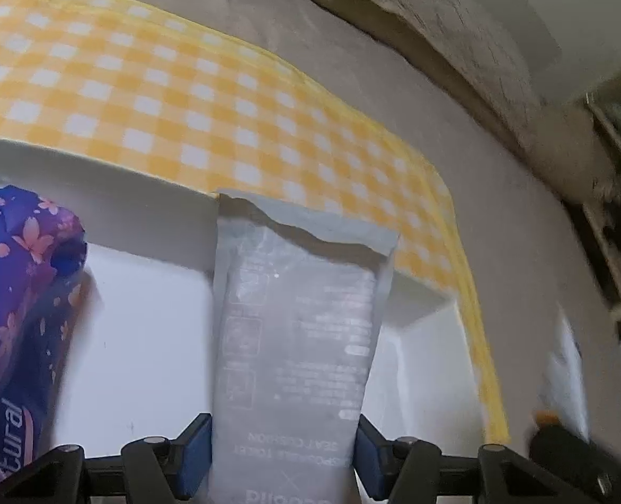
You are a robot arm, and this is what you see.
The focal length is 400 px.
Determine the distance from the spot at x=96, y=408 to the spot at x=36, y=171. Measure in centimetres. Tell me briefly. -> The estimated distance from the spot at x=36, y=171 to the spot at x=96, y=408 is 10.1cm.
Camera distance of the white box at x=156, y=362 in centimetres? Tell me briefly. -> In this image, the depth of the white box at x=156, y=362 is roughly 15.8cm.
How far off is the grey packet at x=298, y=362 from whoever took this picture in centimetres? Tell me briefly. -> Measured from the camera, the grey packet at x=298, y=362 is 13.4cm away.
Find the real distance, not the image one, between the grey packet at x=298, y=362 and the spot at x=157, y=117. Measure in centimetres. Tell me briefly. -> The real-world distance between the grey packet at x=298, y=362 and the spot at x=157, y=117 is approximately 19.7cm.
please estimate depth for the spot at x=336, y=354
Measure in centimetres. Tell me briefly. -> Seen from the camera, the spot at x=336, y=354 lies at a depth of 13.6cm.
